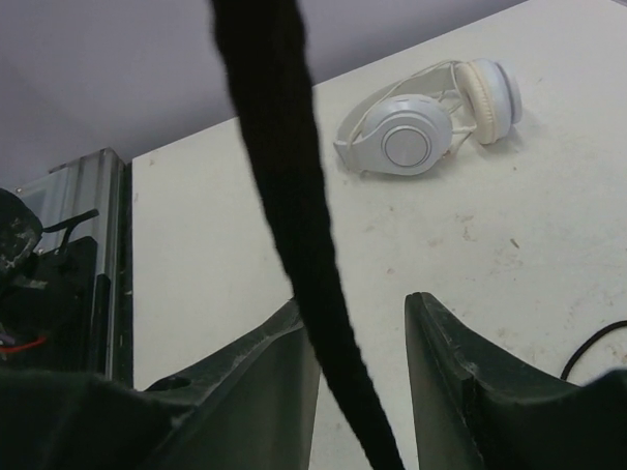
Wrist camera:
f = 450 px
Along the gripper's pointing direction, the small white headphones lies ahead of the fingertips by 27.8 cm.
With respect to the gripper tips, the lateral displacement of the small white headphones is 2.9 cm to the right.
